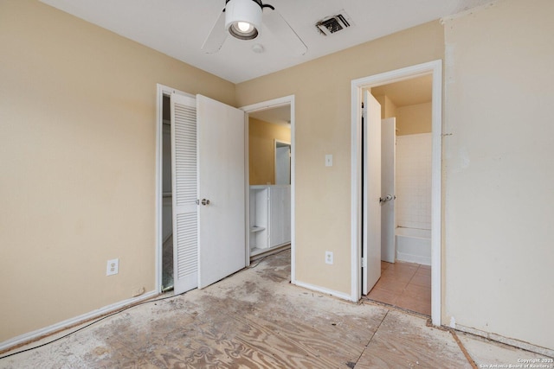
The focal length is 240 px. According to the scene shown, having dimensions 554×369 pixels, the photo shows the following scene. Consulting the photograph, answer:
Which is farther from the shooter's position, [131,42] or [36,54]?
[131,42]

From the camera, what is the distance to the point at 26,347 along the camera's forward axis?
158cm

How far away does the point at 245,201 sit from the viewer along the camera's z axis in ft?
10.1

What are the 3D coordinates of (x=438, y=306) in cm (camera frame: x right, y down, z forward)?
(122, 92, 183)

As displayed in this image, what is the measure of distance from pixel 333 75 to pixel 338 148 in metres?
0.71

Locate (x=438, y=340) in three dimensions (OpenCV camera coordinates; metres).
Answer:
(1.12, 1.08, 1.67)

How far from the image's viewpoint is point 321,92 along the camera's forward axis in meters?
2.40

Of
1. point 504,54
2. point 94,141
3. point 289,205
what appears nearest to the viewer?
point 504,54

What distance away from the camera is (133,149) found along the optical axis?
2.15 meters

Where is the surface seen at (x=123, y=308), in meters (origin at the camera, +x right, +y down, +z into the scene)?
(-1.32, 1.06, 2.07)

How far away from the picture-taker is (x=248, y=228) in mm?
3131

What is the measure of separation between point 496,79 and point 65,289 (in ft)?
11.2

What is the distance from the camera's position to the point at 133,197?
2.16 m

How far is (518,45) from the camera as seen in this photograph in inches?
62.2

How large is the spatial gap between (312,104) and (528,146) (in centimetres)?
166

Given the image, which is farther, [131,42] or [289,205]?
[289,205]

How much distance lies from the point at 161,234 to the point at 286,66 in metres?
2.16

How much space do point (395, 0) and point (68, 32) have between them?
7.78ft

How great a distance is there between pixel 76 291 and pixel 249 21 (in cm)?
226

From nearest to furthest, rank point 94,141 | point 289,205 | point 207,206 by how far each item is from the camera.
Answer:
1. point 94,141
2. point 207,206
3. point 289,205

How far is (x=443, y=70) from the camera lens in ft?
5.94

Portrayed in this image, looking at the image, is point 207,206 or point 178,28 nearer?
point 178,28

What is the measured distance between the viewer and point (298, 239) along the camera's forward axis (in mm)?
2580
